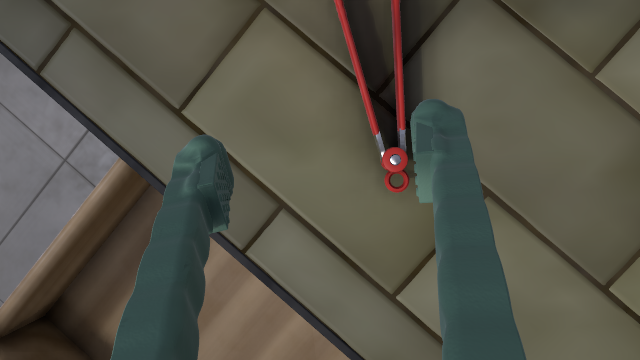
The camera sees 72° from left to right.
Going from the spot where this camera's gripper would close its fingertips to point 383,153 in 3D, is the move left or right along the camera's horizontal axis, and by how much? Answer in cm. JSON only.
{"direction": "right", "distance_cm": 4.1}

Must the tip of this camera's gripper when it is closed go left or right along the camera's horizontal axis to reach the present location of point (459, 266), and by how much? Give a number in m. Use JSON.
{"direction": "right", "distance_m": 0.027}

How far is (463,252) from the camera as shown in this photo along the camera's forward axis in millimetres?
91

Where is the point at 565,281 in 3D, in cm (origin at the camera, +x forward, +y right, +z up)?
(29.8, 16.4, -6.8)

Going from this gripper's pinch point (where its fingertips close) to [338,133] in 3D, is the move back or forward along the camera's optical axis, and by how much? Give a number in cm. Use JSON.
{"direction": "forward", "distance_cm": 13.4}

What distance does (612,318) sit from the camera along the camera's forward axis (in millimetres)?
296

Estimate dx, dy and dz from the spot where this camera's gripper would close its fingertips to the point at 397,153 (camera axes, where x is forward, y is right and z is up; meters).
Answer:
(0.101, 0.048, 0.004)

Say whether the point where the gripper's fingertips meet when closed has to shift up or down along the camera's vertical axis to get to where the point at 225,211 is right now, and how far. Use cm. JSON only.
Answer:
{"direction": "down", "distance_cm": 2.3}

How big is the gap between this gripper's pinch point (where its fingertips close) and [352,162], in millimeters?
136

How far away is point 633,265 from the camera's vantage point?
0.293 m

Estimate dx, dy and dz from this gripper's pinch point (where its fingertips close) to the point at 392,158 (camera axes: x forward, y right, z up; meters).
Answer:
(0.102, 0.045, 0.001)

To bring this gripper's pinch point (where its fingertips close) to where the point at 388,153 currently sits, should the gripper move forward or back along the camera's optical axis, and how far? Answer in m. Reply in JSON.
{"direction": "forward", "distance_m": 0.101}

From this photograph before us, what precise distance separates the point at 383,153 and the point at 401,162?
0.046 feet

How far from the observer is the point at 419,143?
139 millimetres

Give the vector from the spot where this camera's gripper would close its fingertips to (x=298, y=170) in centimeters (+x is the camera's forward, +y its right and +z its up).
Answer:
(13.7, -1.5, -0.6)

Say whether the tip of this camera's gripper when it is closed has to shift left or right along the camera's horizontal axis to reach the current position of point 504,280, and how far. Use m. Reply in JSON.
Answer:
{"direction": "right", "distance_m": 0.034}

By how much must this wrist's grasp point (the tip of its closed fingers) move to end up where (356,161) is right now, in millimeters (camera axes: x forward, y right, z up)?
(133, 25, 1)

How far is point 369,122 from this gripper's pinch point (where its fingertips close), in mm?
123
